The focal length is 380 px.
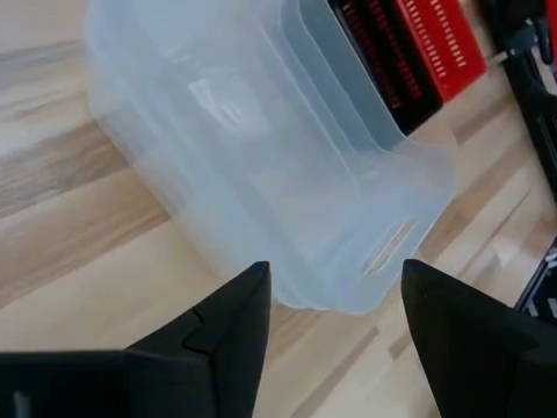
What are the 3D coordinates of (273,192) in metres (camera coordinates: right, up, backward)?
(-0.004, 0.014, -0.318)

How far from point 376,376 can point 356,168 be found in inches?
7.90

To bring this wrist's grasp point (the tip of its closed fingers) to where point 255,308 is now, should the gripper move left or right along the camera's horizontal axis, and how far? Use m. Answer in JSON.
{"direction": "left", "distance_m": 0.022}

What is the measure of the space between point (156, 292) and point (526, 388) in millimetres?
237

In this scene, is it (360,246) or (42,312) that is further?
(360,246)

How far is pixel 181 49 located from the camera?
292 mm

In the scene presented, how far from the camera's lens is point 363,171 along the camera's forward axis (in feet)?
1.243

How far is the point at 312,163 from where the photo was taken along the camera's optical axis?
0.344 metres

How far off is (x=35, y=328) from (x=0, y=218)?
0.065 metres

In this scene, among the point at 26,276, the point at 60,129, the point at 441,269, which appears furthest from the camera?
the point at 441,269

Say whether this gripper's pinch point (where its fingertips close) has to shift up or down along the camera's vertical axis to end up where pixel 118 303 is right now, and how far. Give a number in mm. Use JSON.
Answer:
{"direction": "down", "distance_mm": 40}

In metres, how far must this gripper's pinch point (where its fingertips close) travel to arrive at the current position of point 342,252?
0.244

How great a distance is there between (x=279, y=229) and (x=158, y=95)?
0.450 feet

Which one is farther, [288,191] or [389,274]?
[389,274]

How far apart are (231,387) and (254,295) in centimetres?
2.0

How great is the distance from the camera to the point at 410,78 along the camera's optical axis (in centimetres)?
33.6

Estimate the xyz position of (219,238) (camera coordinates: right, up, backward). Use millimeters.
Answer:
(-44, -22, -286)

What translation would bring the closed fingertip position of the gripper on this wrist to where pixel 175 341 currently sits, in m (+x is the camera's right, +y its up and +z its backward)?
(-0.034, -0.002, 0.046)

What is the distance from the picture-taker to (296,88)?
0.345 m

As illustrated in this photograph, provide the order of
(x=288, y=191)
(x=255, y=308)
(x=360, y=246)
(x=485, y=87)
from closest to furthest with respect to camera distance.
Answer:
(x=255, y=308) → (x=288, y=191) → (x=360, y=246) → (x=485, y=87)

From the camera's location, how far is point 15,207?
8.81 inches

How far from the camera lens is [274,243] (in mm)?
311

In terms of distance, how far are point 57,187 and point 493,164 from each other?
0.531 m

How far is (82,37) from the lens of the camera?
0.257 metres

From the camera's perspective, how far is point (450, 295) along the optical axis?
0.256ft

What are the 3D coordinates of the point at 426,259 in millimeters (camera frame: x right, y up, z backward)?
(166, -56, -410)
